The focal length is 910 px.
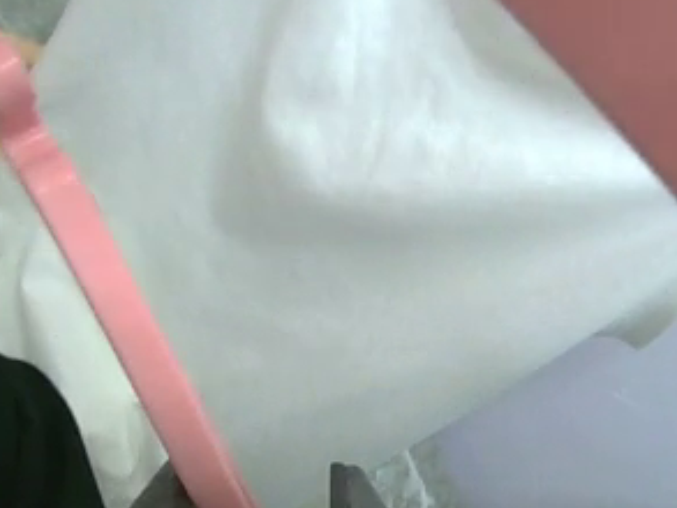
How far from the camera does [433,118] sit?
313mm

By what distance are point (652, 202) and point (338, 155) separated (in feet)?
0.379

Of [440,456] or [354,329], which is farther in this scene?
[440,456]

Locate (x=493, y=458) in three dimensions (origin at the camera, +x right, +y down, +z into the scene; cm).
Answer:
(11.5, 15.2, 66.1)

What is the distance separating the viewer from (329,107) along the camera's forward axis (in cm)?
33.5

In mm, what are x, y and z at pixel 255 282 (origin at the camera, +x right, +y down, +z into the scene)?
(-35, 13, 378)

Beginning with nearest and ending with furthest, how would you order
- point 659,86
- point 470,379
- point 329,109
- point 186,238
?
point 659,86 < point 470,379 < point 329,109 < point 186,238

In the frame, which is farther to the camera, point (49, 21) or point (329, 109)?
point (49, 21)

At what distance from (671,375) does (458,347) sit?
0.323 m

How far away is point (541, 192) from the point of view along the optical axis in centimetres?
28.6

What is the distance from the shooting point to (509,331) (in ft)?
0.963

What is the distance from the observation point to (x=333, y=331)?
13.73 inches

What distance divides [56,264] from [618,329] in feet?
0.821

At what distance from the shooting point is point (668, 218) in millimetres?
261

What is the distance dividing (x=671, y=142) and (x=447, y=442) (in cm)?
60.3

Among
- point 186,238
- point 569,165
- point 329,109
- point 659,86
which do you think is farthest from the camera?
point 186,238

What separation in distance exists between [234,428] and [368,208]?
0.116m

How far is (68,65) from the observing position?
14.61 inches

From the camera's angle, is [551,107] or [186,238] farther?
[186,238]

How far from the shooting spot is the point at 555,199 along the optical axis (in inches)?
11.16

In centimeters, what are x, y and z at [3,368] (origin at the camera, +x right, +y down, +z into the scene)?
(-14.3, 4.9, 38.0)

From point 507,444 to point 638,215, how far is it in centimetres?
41.6

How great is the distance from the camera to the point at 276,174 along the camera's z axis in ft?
1.154
